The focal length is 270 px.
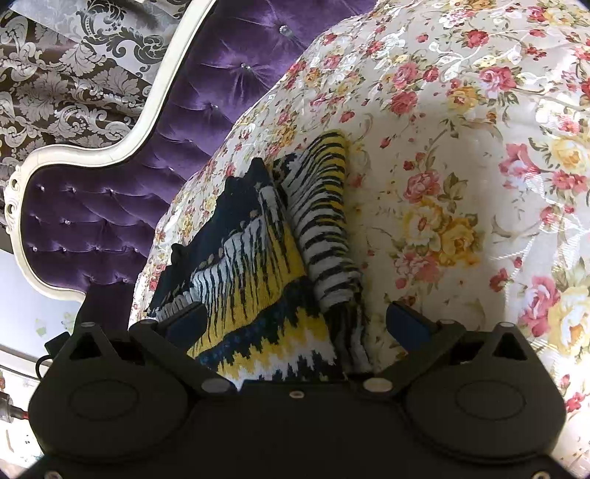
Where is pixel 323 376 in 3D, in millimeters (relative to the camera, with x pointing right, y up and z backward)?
(13, -67, -125)

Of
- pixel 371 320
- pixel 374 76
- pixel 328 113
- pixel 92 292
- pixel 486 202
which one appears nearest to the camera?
pixel 486 202

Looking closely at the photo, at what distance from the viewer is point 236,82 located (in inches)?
14.63

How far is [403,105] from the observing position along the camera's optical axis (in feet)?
0.553

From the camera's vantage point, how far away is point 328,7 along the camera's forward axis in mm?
272

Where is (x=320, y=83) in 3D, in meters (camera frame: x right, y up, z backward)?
(0.023, 0.170, -0.262)

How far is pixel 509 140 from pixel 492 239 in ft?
0.182

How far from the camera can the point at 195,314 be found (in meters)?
0.111

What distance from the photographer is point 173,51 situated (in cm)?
33.8

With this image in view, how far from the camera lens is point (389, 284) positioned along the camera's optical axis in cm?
14.4

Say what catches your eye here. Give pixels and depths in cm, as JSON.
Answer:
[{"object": "floral bedspread", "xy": [461, 184], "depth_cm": 12.5}, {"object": "sweater", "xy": [251, 265], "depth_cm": 19.7}]

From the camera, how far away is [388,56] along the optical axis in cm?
19.5

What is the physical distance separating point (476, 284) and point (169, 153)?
1.827 feet

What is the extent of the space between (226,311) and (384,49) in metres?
0.270

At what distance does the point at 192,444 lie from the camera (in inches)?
1.47

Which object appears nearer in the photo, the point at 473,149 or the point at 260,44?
the point at 473,149

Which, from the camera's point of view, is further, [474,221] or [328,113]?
[328,113]
